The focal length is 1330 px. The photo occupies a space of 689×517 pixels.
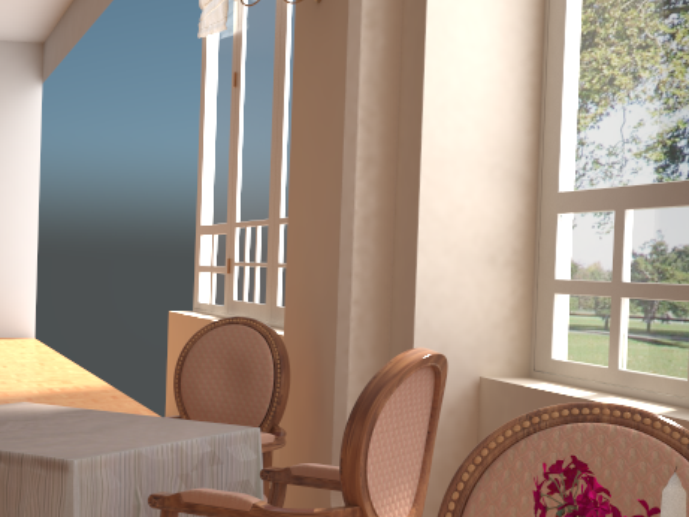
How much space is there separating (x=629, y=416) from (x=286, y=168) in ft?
15.1

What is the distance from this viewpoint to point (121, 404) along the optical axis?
9.94m

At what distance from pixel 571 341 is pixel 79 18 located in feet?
37.4

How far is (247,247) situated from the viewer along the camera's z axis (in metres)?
6.81

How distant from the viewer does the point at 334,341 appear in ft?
12.7

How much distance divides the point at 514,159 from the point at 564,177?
16 centimetres

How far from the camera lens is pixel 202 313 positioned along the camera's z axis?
25.2 feet

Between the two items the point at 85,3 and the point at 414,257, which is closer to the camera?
the point at 414,257

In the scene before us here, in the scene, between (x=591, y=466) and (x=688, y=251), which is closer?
(x=591, y=466)

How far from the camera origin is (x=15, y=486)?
2717 mm

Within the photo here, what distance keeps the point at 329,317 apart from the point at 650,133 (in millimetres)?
1092

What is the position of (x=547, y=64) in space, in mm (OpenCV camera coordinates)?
(555, -534, 3786)

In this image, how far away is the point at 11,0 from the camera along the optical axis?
14789 millimetres

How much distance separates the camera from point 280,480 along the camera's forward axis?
3.15 m

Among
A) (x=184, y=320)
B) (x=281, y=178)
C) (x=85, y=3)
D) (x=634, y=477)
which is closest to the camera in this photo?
(x=634, y=477)

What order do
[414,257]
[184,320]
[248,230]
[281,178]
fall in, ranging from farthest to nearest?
[184,320]
[248,230]
[281,178]
[414,257]

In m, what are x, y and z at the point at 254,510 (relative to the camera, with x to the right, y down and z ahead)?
(-0.18, 0.50, 2.63)

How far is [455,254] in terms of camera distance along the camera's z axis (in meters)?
3.74

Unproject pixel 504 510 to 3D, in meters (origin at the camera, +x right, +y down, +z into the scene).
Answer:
(0.20, 0.31, 1.66)

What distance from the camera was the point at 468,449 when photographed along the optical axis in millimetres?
3752

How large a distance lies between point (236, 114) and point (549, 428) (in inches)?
218

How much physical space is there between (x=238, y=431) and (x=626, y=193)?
112cm
